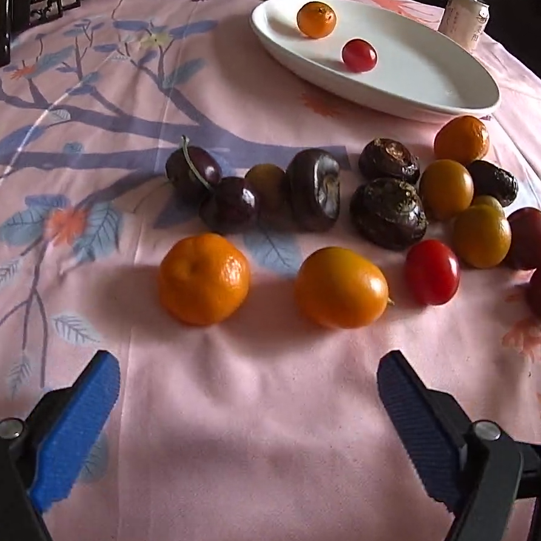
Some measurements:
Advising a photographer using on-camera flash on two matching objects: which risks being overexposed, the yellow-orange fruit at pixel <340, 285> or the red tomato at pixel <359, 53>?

the yellow-orange fruit

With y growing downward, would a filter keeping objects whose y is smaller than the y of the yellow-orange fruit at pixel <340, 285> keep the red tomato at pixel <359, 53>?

yes

